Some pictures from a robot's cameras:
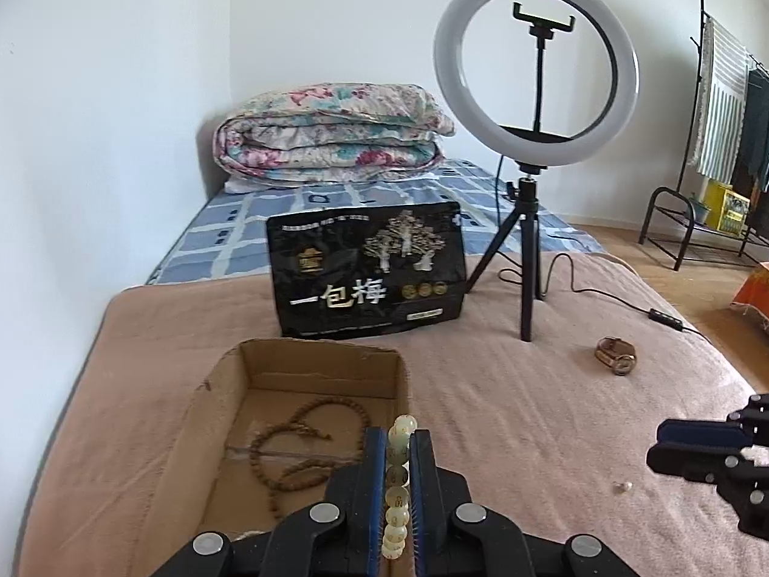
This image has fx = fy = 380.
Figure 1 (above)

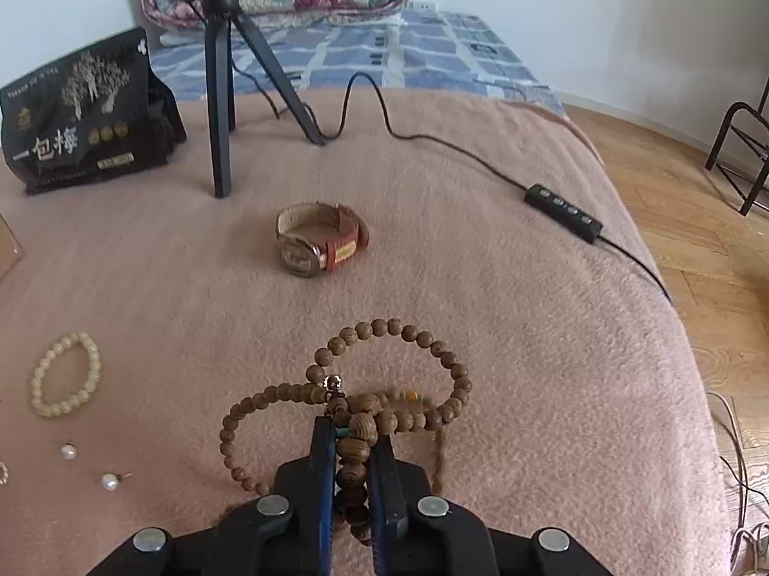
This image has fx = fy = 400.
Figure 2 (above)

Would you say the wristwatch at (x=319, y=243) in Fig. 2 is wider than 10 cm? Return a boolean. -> false
